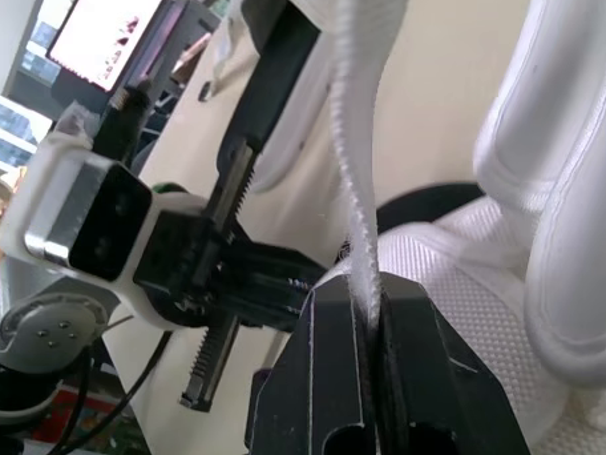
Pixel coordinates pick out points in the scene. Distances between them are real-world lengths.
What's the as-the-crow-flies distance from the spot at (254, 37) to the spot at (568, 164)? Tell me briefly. About 14.9 inches apart.
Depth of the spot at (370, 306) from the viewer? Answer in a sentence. The camera is 3.0 inches from the spot at (370, 306).
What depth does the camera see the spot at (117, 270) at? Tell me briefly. Maybe 8.4 inches.
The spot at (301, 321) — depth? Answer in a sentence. It's roughly 3.0 inches from the lens.
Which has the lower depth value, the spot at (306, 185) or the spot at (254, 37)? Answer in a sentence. That's the spot at (306, 185).
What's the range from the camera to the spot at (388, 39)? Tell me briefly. 3.3 inches or so.
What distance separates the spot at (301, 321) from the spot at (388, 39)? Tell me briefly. Around 1.8 inches.
